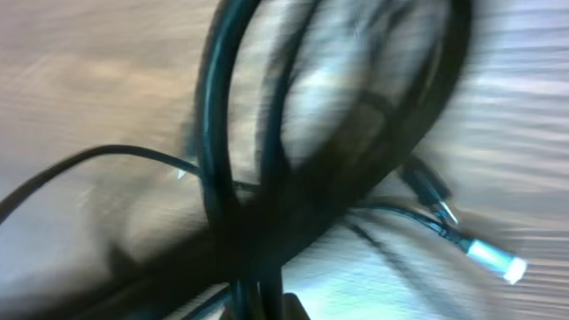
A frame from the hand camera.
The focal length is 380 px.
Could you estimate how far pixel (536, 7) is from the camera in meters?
About 0.178 m.
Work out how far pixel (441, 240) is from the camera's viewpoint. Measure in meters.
About 0.208 m.
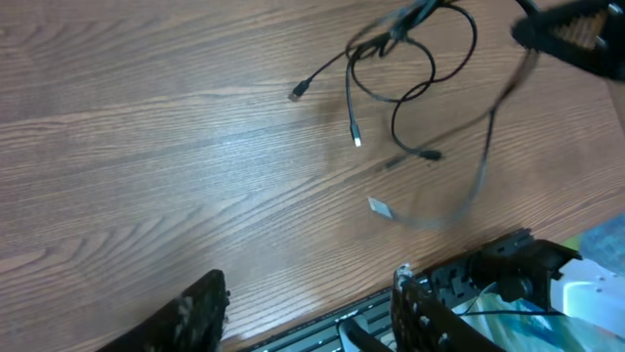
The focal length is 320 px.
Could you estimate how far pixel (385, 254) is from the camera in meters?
About 0.523 m.
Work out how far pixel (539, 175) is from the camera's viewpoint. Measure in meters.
About 0.654 m.
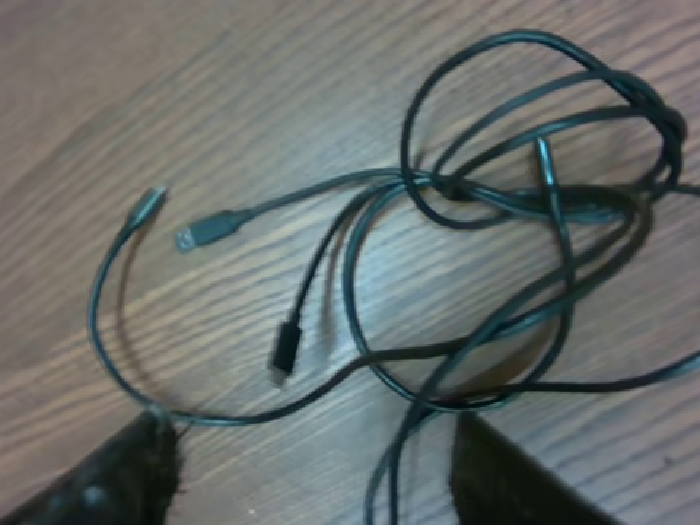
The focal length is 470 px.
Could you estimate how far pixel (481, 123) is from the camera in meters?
About 0.260 m.
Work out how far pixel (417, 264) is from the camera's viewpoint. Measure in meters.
About 0.263 m.
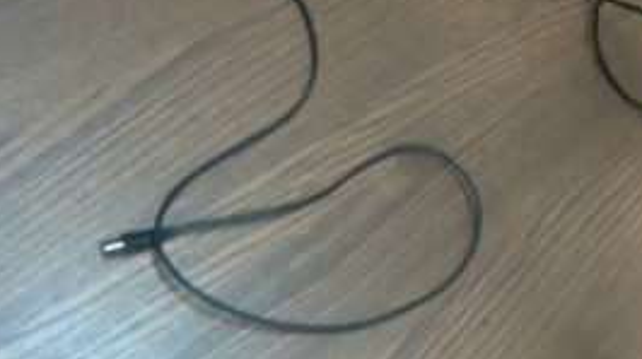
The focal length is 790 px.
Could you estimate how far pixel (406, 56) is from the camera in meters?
About 0.706 m.
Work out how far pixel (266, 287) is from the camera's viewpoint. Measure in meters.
About 0.580 m.
